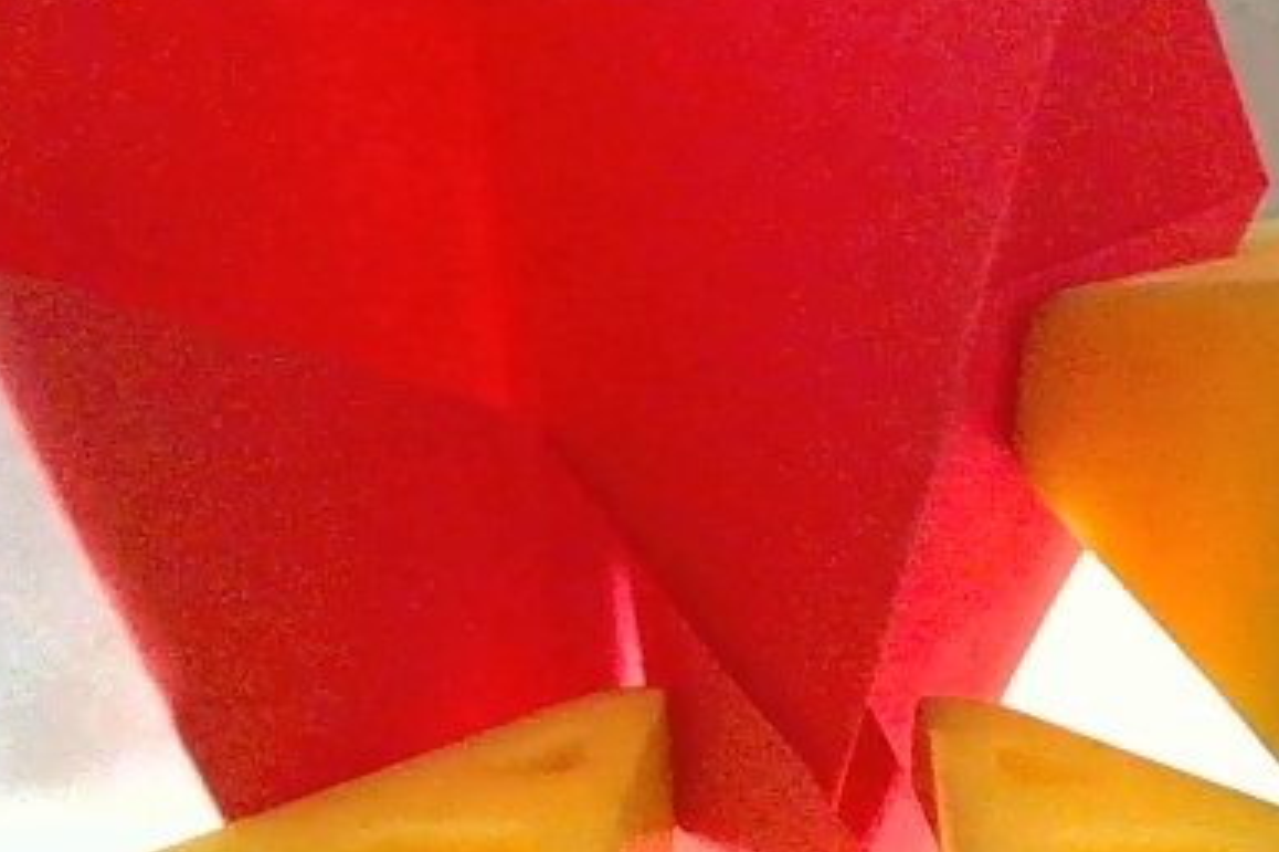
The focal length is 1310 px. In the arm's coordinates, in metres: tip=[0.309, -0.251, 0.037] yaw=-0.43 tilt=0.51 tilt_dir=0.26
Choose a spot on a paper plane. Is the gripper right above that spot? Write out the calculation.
Paper plane: at (641, 77)
Spot straight below the gripper: (794, 759)
Offset right in the picture ≈ -0.008 m
Offset up in the picture ≈ 0.048 m
Picture right, in the arm's axes = (cos(yaw), sin(yaw)) = (cos(-0.43), sin(-0.43)) = (0.909, -0.417)
Picture up, in the arm's axes = (-sin(yaw), cos(yaw)) = (0.417, 0.909)
Move = offset right × picture right + offset up × picture up = -0.008 × (0.909, -0.417) + 0.048 × (0.417, 0.909) = (0.013, 0.047) m
Target = tip + move = (0.309, -0.251) + (0.013, 0.047) = (0.322, -0.204) m
Distance to move = √(0.013² + 0.047²) = 0.049 m
Lined up (within 0.02 m)? 0.049 ≥ 0.02, so no
